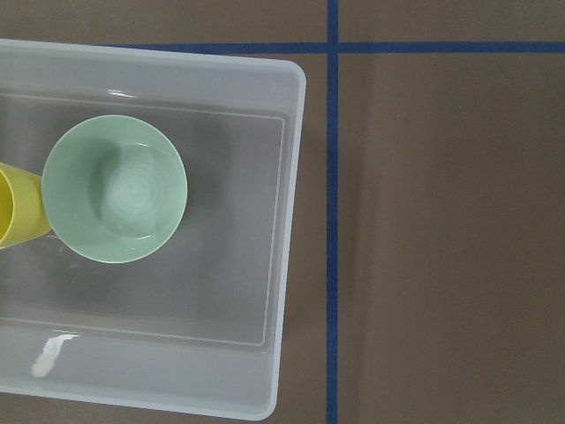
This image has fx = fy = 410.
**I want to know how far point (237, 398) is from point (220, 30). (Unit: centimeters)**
31.1 cm

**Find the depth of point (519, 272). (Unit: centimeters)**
36.6 cm

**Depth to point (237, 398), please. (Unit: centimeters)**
29.7 cm

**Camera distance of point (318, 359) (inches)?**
14.6 in

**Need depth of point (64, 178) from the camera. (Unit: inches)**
13.8 in

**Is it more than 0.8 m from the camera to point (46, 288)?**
no

